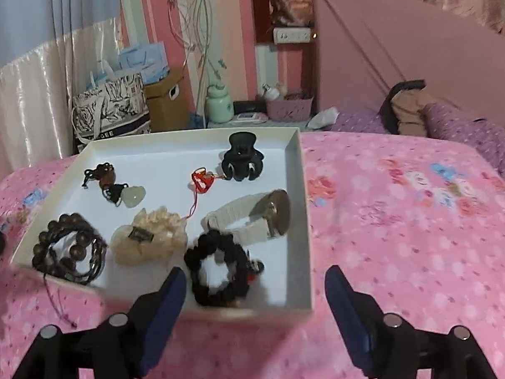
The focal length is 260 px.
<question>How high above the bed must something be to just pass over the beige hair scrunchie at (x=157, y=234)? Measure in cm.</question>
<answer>Its top is 3.1cm up.</answer>
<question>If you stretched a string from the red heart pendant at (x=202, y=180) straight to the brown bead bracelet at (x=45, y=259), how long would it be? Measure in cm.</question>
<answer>22.5cm</answer>
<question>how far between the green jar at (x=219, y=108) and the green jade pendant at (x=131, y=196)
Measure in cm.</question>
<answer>Best guess: 82.1cm.</answer>
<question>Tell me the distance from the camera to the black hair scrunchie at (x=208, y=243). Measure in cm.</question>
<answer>Depth: 21.8cm.</answer>
